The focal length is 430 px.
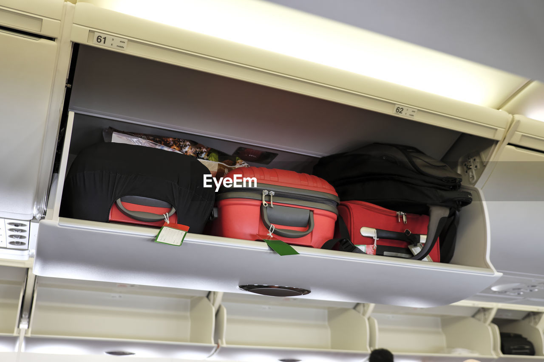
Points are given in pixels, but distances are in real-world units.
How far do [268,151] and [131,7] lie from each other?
79 cm

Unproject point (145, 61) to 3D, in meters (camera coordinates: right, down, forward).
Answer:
(-0.43, -0.41, 1.47)

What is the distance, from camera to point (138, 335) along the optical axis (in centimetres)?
272

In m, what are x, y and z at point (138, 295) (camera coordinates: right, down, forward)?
(-0.87, 0.74, 2.79)

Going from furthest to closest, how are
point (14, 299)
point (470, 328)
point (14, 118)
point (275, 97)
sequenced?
point (470, 328) > point (14, 299) > point (275, 97) > point (14, 118)

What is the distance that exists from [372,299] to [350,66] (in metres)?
0.99

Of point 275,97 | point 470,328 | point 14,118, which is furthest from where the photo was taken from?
point 470,328

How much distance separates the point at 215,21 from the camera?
141 centimetres

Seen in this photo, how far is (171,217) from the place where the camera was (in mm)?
1415

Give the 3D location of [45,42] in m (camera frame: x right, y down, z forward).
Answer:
(-0.61, -0.37, 1.15)

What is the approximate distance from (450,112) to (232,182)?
2.83 feet

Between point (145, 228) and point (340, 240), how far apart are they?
712 mm

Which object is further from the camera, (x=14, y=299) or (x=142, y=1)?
(x=14, y=299)

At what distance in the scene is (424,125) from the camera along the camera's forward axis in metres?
1.89

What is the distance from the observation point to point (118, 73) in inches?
58.7

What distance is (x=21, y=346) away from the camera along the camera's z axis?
7.71 ft

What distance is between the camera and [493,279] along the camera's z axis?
5.67ft

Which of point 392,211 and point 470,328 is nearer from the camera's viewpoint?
point 392,211

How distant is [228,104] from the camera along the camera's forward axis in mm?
1638

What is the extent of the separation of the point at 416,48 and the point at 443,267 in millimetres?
827

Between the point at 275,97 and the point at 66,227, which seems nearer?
the point at 66,227

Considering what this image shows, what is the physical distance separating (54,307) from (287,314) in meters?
1.54

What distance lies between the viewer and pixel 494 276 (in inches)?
67.2
